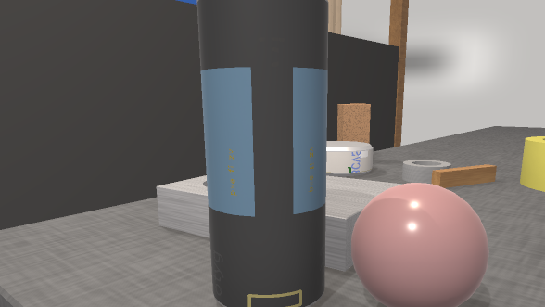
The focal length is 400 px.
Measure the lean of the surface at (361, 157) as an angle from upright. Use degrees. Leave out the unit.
0
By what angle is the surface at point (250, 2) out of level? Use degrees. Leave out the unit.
90
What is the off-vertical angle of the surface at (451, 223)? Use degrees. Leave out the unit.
40
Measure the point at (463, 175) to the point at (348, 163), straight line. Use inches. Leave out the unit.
5.0
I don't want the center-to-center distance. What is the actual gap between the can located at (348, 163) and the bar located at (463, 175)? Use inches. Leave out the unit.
3.5
